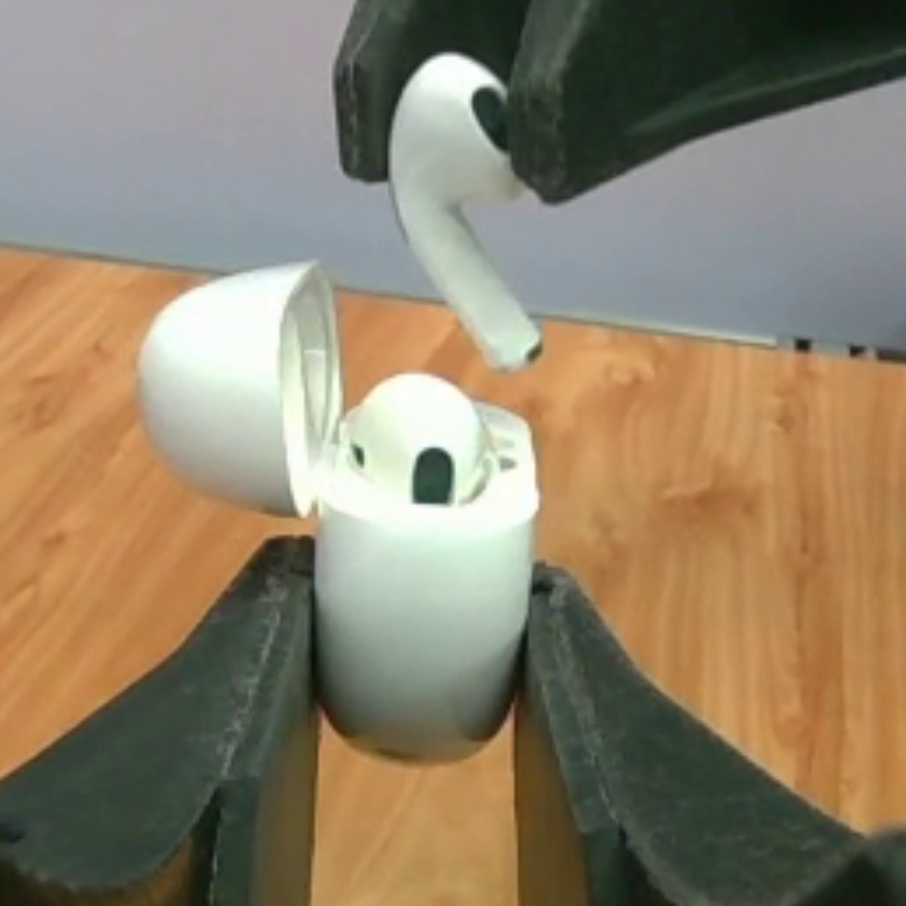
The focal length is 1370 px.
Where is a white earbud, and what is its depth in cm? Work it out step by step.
Pixel: (446, 155)
Edges: (433, 61), (488, 357)
Size in pixels = sqrt((488 - 433)^2 + (357 - 61)^2) = 301 px
Actual size: about 3.0 cm
Distance from the camera = focal length * actual size / size in pixels = 1370 * 3.0 / 301 = 13.7 cm
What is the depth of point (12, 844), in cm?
7.1
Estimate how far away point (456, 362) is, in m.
0.697
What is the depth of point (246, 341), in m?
0.121
